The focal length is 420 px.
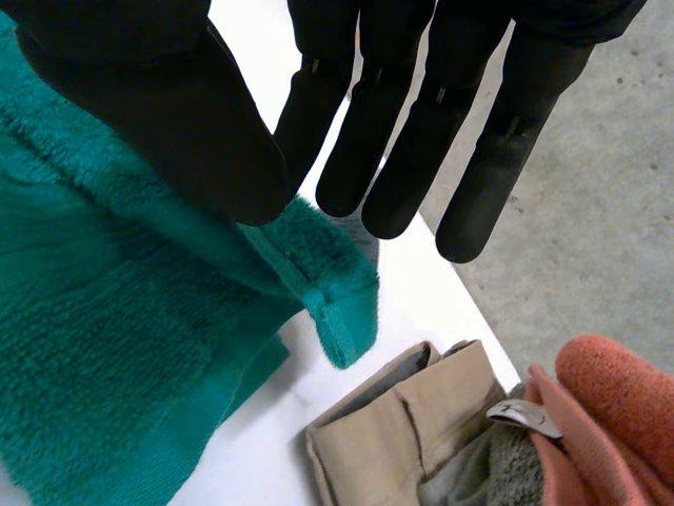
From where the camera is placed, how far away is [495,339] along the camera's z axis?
0.55 meters

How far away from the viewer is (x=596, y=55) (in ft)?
1.45

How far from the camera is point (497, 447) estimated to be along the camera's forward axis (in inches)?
7.72

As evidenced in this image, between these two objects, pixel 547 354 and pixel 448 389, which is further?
pixel 547 354

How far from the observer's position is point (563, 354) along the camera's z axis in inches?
9.94

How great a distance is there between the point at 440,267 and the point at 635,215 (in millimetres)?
222

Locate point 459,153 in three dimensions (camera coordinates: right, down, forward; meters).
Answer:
(0.160, -0.122, 0.525)

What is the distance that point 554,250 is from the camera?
0.51 m

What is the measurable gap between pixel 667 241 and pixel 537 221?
0.13 m

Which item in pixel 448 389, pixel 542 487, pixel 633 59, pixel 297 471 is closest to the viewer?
pixel 542 487

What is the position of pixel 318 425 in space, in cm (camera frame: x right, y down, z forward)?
(-0.8, 9.0, 21.3)

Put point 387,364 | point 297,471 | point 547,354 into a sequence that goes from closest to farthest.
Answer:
point 297,471 < point 387,364 < point 547,354

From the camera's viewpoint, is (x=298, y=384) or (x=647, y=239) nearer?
(x=298, y=384)

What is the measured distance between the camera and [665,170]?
44.2cm

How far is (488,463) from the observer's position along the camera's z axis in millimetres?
198

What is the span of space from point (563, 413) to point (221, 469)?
0.15 m

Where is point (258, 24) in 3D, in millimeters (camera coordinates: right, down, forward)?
(-79, -236, 434)

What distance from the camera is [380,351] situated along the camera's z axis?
0.30 meters

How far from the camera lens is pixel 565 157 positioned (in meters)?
0.48

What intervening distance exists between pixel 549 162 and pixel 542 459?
412 mm

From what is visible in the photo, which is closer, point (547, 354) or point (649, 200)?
point (649, 200)

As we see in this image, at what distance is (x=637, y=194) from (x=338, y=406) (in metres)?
0.43

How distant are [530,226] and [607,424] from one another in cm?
36.1
